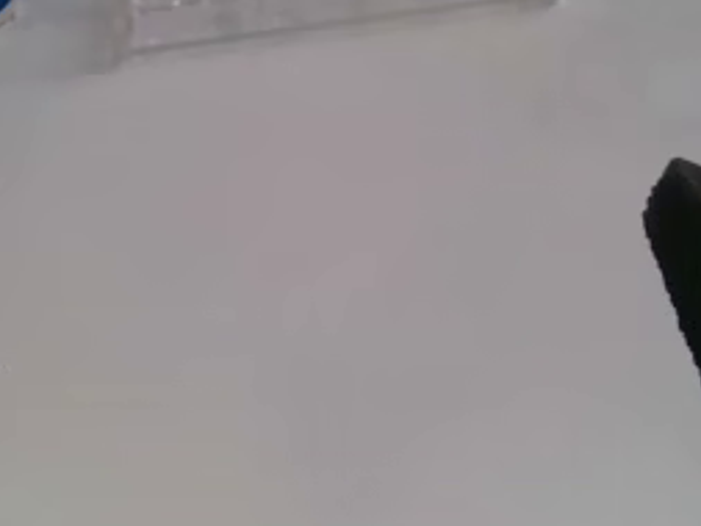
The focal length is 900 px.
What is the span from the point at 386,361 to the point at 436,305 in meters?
0.03

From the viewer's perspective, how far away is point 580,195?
0.37 meters

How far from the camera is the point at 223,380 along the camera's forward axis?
0.31 meters

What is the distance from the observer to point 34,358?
0.32 m

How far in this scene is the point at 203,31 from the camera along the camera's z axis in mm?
467

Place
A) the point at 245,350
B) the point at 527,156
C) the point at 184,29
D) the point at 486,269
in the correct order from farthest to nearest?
the point at 184,29, the point at 527,156, the point at 486,269, the point at 245,350

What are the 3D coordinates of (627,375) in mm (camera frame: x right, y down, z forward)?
(88, 36, 309)

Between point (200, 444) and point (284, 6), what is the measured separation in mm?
260

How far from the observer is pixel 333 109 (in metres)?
0.42

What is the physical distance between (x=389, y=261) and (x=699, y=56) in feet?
0.65

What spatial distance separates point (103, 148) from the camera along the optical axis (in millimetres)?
408

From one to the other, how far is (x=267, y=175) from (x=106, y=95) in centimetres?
11.0

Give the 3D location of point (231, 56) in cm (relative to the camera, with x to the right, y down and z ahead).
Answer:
(-6.2, -10.7, 45.8)

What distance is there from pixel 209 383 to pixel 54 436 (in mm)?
56

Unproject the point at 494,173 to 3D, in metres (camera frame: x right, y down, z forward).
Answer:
(0.059, -0.038, 0.385)

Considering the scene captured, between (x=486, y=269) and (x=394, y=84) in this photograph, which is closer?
(x=486, y=269)

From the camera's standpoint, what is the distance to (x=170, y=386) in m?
0.31

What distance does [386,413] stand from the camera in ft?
0.98

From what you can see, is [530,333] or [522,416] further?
[530,333]

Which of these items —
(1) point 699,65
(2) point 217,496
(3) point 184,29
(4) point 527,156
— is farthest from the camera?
(3) point 184,29

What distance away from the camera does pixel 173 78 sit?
0.45m

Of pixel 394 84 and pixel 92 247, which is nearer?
pixel 92 247

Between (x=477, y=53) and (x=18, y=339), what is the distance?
259mm
